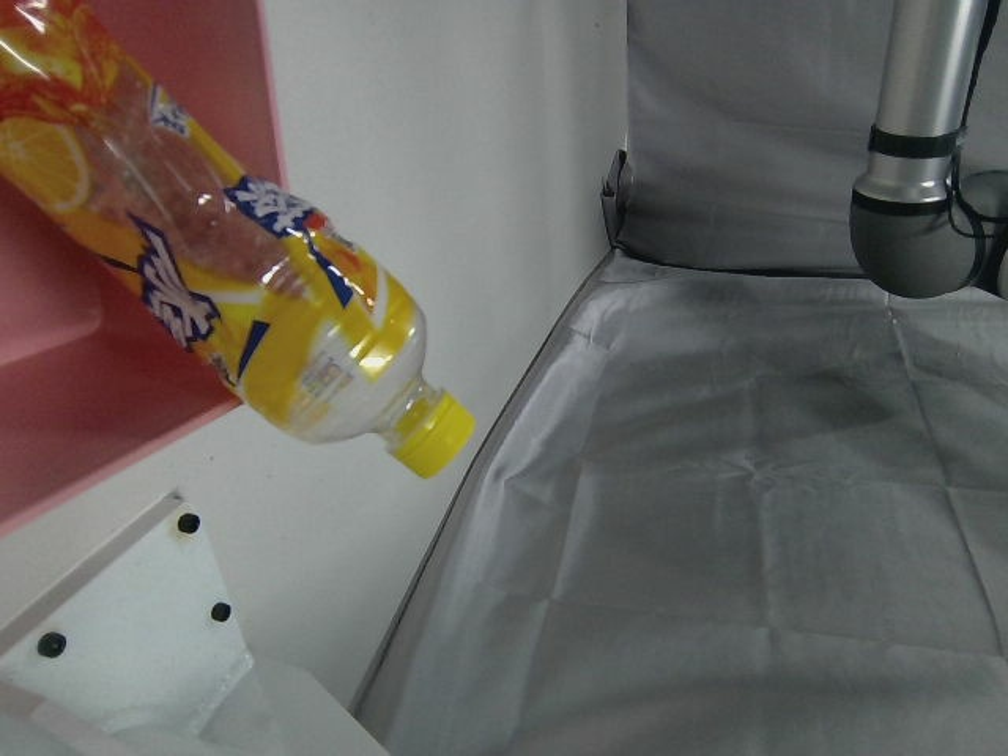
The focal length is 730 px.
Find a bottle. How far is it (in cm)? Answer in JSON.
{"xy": [238, 301], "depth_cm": 22.9}
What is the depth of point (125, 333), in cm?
31.0
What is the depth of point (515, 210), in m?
0.83
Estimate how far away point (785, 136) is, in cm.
113.8
